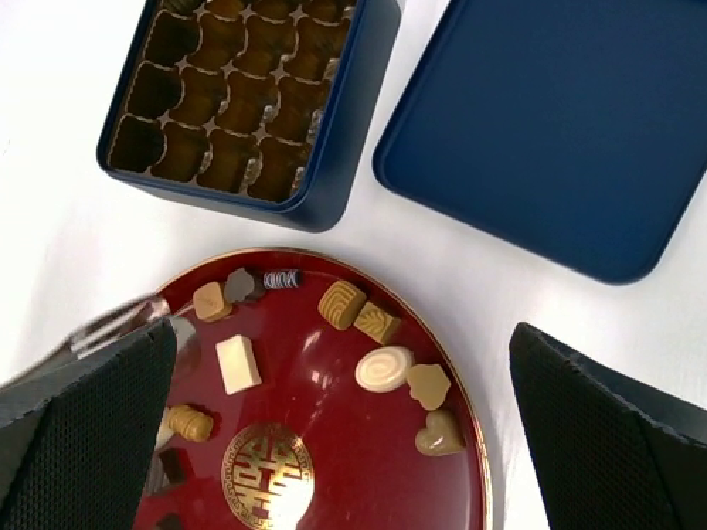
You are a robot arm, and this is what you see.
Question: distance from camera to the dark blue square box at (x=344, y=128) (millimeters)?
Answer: Approx. 359 mm

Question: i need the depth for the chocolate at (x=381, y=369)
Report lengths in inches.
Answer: Approx. 13.3 in

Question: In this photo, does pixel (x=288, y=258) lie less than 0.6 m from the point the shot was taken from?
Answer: Yes

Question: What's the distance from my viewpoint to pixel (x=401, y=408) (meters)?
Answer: Approx. 0.339 m

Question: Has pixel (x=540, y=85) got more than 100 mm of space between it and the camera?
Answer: Yes

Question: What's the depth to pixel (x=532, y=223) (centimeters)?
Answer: Approx. 33.6 cm

